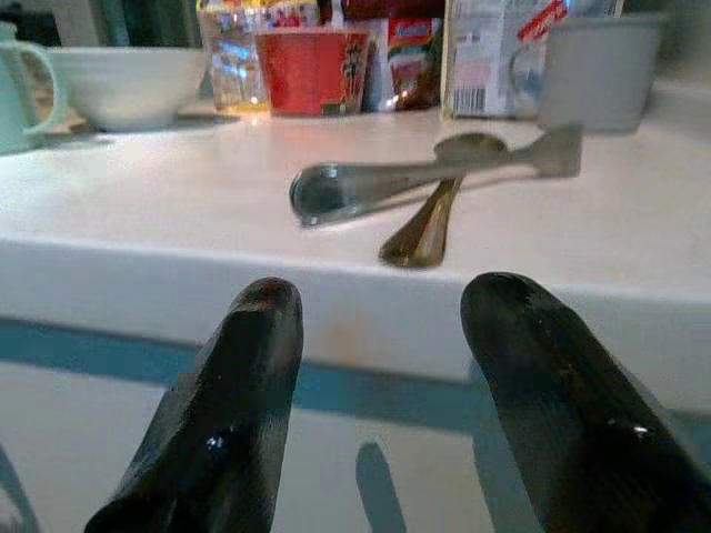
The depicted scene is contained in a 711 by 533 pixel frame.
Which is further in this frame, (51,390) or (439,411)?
(51,390)

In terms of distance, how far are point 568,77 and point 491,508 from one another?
12.64 inches

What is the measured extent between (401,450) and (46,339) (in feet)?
0.503

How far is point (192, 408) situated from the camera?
0.062m

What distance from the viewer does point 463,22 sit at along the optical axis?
1.371 ft

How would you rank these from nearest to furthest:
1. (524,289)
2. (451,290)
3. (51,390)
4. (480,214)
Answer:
(524,289) → (451,290) → (480,214) → (51,390)

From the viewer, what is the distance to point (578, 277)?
4.60 inches

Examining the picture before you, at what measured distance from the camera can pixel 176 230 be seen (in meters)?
0.159

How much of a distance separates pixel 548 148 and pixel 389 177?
0.096m

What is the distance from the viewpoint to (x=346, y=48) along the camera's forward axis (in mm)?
450

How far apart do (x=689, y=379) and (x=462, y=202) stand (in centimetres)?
9.8

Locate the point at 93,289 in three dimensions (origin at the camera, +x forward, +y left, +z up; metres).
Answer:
(0.153, 0.090, -0.009)

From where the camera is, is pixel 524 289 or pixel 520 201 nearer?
pixel 524 289

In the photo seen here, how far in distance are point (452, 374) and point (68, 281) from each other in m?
0.133

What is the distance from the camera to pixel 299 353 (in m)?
0.110

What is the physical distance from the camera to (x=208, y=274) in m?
0.141

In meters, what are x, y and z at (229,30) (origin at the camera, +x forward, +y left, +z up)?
(0.541, 0.153, 0.282)

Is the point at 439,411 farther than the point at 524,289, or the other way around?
the point at 439,411

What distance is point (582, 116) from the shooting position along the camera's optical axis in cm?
35.0

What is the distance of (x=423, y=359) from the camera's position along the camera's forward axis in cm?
13.4

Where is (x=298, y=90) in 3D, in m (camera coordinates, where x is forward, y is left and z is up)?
(0.466, 0.059, 0.180)

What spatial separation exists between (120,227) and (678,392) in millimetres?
185

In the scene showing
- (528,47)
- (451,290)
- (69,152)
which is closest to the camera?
(451,290)
